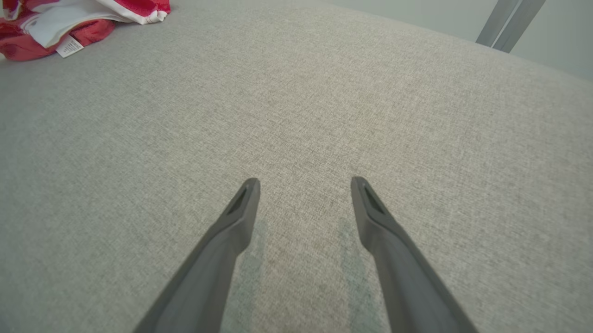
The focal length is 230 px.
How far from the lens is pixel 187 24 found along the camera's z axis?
0.282 m

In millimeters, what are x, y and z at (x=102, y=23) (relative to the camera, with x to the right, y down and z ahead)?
(-240, -176, 270)

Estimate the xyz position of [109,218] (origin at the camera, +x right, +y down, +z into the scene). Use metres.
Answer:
(-0.120, 0.034, 0.144)

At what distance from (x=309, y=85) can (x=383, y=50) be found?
0.328 ft

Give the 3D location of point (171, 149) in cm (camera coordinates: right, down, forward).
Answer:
(-9.1, -1.2, 16.7)

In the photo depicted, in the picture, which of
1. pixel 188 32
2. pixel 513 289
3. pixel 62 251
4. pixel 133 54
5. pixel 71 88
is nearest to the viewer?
pixel 513 289

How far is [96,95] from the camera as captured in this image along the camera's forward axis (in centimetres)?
20.8

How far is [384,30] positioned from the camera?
0.267 m

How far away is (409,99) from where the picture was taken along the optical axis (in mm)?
186

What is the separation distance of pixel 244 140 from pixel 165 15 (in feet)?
0.867

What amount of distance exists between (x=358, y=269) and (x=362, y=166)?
0.064 m

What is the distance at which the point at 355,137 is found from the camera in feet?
0.537

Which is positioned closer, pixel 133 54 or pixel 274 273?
pixel 274 273

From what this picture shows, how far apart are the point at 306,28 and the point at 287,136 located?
0.568 feet

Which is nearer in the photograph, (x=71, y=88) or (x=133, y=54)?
(x=71, y=88)

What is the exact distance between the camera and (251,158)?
15.8 centimetres

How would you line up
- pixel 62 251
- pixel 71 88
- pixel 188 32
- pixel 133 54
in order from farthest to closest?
pixel 188 32, pixel 133 54, pixel 71 88, pixel 62 251

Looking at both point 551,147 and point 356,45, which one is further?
point 356,45

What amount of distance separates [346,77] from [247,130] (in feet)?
0.337

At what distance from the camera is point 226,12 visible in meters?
0.299

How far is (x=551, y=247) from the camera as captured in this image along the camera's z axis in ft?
0.385

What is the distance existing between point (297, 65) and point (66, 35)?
0.291 m

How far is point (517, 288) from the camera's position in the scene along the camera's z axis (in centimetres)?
10.8
